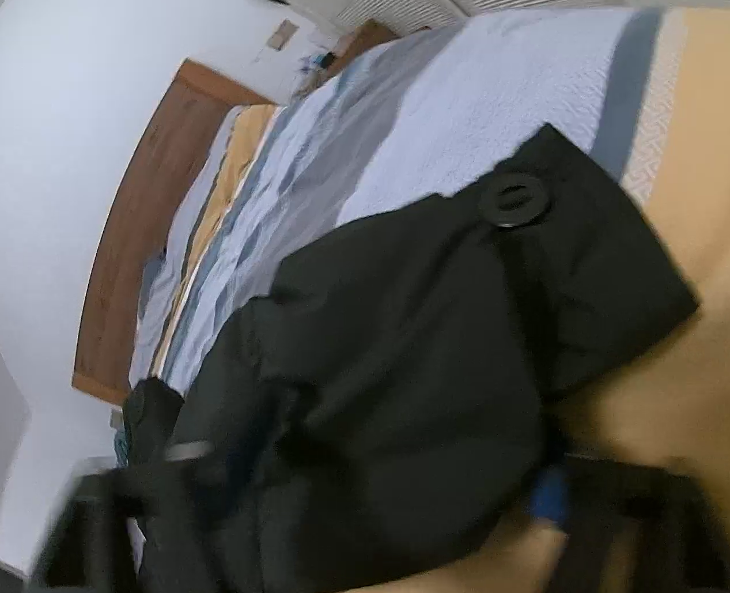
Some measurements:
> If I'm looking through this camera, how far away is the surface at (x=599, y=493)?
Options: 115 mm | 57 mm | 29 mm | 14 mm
57 mm
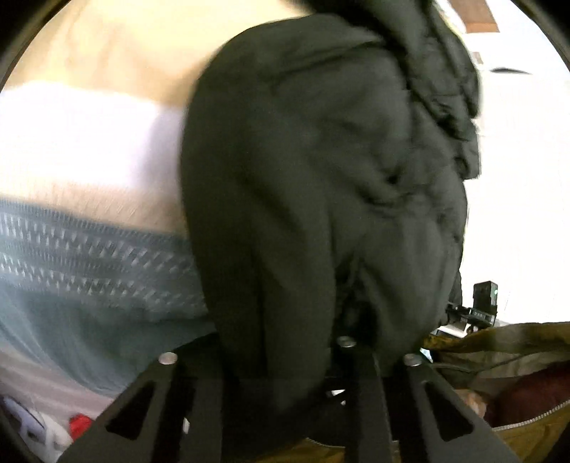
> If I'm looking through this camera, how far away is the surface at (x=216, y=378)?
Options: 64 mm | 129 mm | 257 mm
64 mm
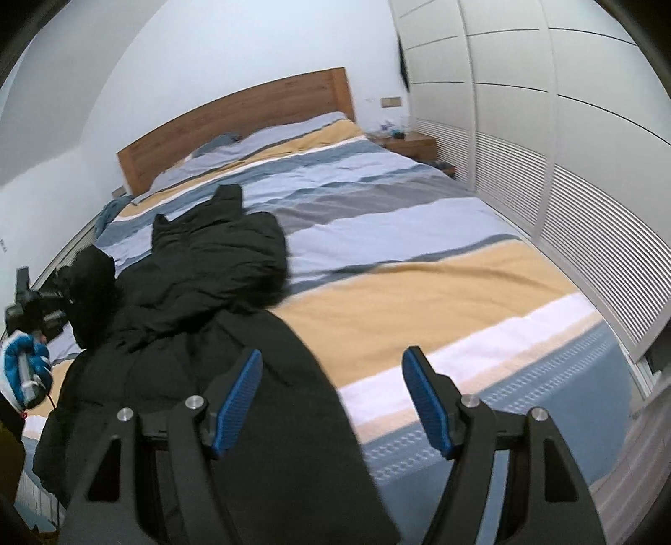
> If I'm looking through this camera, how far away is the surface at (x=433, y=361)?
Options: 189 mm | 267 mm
267 mm
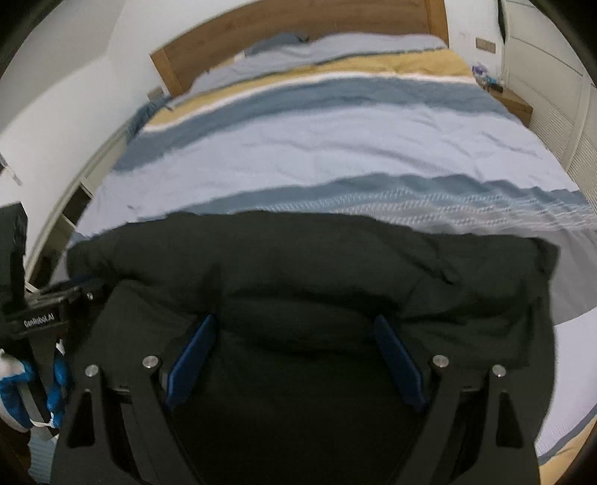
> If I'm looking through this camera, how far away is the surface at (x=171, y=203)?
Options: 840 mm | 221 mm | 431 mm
431 mm
